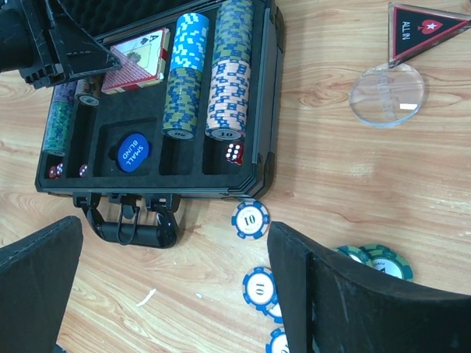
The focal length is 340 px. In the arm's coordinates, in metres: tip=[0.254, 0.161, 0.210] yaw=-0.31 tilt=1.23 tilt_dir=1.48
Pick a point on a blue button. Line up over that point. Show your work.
Blue button: at (133, 149)
Where the gripper would land: (295, 254)
Offset right in the image ≈ -0.170 m
Offset up in the image ≈ 0.130 m
Image right, in the arm's axes = (cos(yaw), sin(yaw)) = (cos(-0.31), sin(-0.31)) = (0.952, -0.305)
Image up, in the arm's axes = (-sin(yaw), cos(yaw)) = (0.305, 0.952)
Move = offset right × image right + offset up × image up = -0.170 × (0.952, -0.305) + 0.130 × (0.305, 0.952) = (-0.122, 0.176) m
New position = tip + move = (0.254, 0.161) + (-0.122, 0.176) = (0.132, 0.337) m
Length of the move = √((-0.122)² + 0.176²) = 0.214 m
Lined up before moving (within 0.02 m)? 0.214 ≥ 0.02, so no
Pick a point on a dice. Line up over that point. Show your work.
Dice: at (234, 149)
Where the gripper would land: (295, 254)
Offset right in the image ≈ -0.034 m
Offset up in the image ≈ 0.095 m
Image right, in the arm's axes = (cos(yaw), sin(yaw)) = (cos(-0.31), sin(-0.31)) = (0.952, -0.305)
Image up, in the arm's axes = (-sin(yaw), cos(yaw)) = (0.305, 0.952)
Move = offset right × image right + offset up × image up = -0.034 × (0.952, -0.305) + 0.095 × (0.305, 0.952) = (-0.003, 0.101) m
New position = tip + move = (0.254, 0.161) + (-0.003, 0.101) = (0.251, 0.262) m
Length of the move = √((-0.003)² + 0.101²) = 0.101 m
Lined up before moving (within 0.02 m)? 0.101 ≥ 0.02, so no
